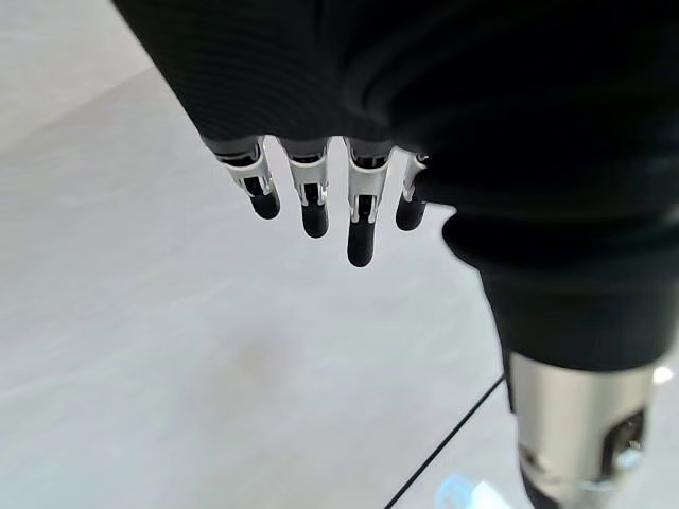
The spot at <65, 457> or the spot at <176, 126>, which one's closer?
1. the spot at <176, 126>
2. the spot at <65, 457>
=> 2
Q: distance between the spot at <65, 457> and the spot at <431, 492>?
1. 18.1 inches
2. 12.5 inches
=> 1
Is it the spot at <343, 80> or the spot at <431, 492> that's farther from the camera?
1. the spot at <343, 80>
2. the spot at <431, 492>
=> 2
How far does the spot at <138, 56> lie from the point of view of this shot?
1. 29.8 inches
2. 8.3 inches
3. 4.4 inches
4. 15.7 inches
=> 1
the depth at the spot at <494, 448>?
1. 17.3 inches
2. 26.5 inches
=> 1
